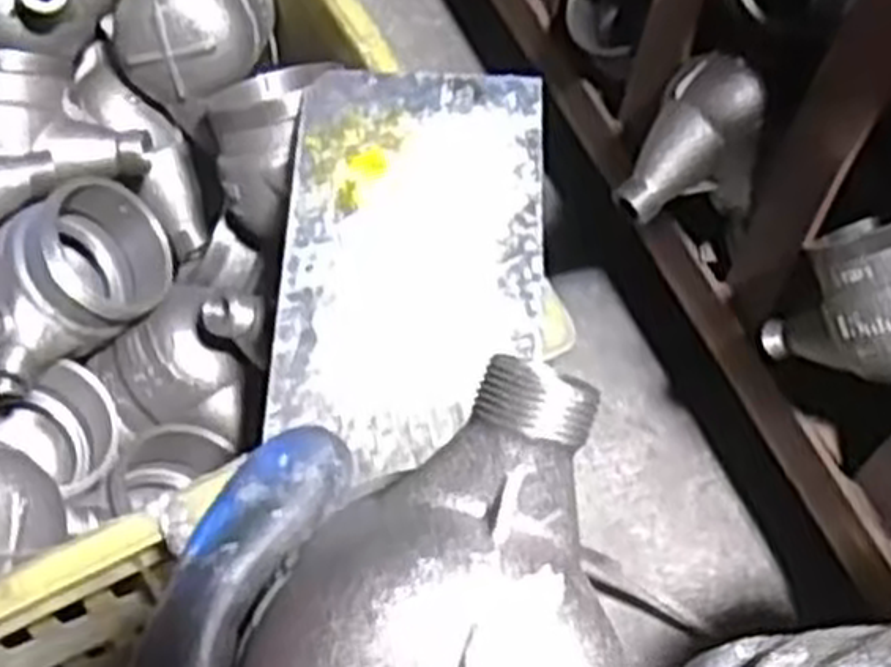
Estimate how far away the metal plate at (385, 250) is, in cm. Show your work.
Endpoints: (432, 72), (387, 475)
Physical size: about 19.0 cm
Size in the image = sqrt((432 - 387)^2 + (475 - 72)^2) = 406 px
Focal length: about 1220 px
Distance from the camera = focal length * physical size / size in the image = 1220 * 19.0 / 406 = 57.1 cm
